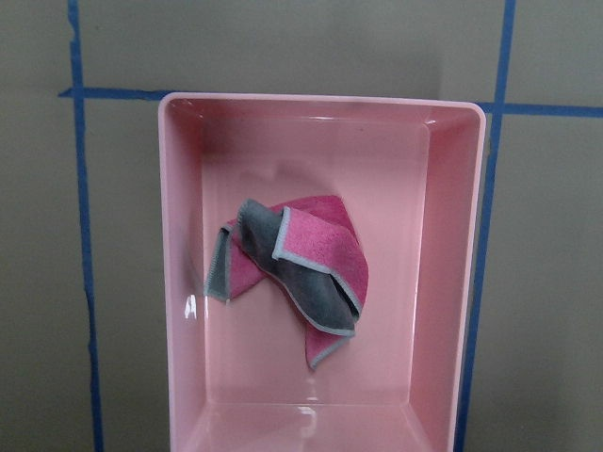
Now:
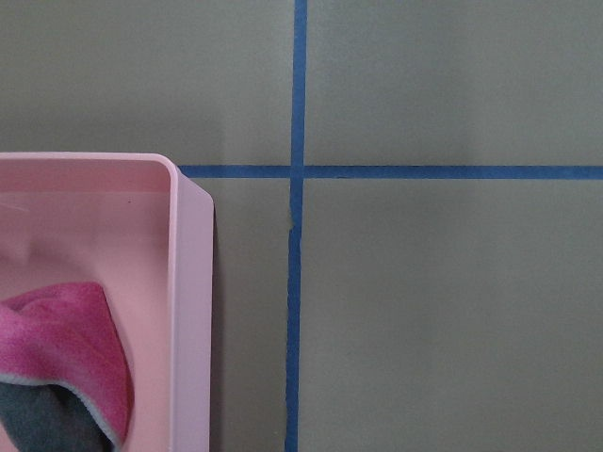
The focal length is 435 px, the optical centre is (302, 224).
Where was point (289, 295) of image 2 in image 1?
[485, 204]
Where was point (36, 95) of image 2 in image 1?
[279, 32]
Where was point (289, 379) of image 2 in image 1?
[480, 265]
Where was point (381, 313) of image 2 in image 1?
[549, 216]
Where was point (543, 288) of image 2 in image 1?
out of view
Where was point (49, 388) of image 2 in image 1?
[330, 276]
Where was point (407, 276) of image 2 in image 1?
[571, 189]
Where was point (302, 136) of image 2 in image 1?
[506, 78]
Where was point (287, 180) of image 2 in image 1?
[490, 115]
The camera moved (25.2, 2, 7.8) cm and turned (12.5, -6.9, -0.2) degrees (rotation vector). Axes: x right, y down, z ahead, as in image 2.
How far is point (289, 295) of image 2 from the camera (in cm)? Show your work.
Match in image 1: (485, 204)
Lens distortion: small
With the camera's turn undone = (485, 204) rotated by (-12.5, 6.9, 0.2) degrees = (554, 302)
Parallax in x = 554 - 289 = 265 px
Pixels from centre = 554 - 302 = 252 px
Depth = (focal length × move right - pixels from centre × move ahead) / parallax = (435 × 25.2 - 252 × 7.8) / 265 = (10962 - 1965.6) / 265 = 8996.4 / 265 = 33.9 cm
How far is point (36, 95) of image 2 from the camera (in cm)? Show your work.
Match in image 1: (279, 32)
Lens distortion: small
With the camera's turn undone = (279, 32) rotated by (-12.5, 6.9, 0.2) degrees = (332, 137)
Parallax in x = 332 - 36 = 296 px
Pixels from centre = 332 - 302 = 30 px
Depth = (focal length × move right - pixels from centre × move ahead) / parallax = (435 × 25.2 - 30 × 7.8) / 296 = (10962 - 234) / 296 = 10728 / 296 = 36.2 cm
